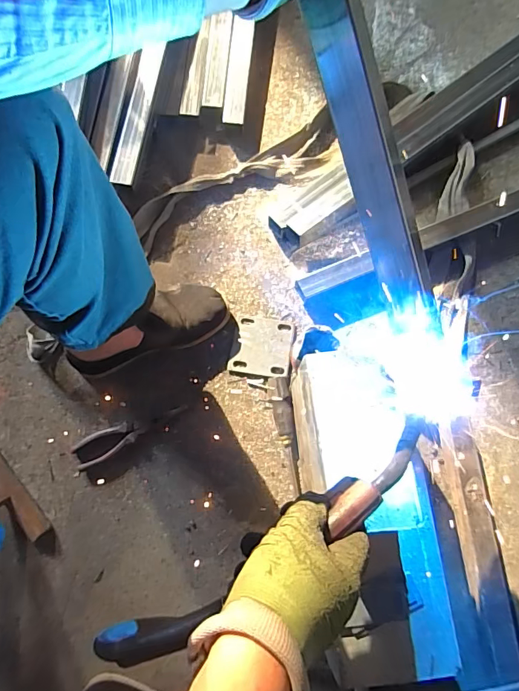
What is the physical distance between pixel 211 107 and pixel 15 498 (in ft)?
2.64

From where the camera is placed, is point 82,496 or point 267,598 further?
point 82,496

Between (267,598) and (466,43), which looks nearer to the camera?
(267,598)

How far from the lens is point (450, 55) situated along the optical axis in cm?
95.5

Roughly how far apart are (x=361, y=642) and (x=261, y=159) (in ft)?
2.68

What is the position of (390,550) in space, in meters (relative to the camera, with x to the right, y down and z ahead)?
(0.169, 0.265, 0.560)

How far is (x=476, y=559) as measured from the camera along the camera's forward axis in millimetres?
664

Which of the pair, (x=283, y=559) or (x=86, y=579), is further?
(x=86, y=579)

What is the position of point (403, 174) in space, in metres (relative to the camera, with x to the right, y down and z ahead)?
(0.273, -0.326, 0.825)

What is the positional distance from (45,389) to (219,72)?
0.69 metres

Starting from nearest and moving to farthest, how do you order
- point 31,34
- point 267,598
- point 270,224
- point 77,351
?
point 31,34
point 267,598
point 77,351
point 270,224

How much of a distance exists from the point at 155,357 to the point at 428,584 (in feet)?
1.75

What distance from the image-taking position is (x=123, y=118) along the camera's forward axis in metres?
0.78

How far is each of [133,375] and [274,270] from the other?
32.1cm

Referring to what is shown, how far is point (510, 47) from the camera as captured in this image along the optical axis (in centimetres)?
90.8

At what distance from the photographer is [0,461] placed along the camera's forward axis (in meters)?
0.72

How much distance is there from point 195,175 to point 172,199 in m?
0.08

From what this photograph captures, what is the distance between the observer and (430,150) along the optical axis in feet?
2.81

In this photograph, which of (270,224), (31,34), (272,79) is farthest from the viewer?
(272,79)

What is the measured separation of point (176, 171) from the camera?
855 mm

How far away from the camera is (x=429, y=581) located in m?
0.55

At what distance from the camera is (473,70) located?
0.90m

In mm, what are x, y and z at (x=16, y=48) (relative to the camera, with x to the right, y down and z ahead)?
(-135, -166, 242)
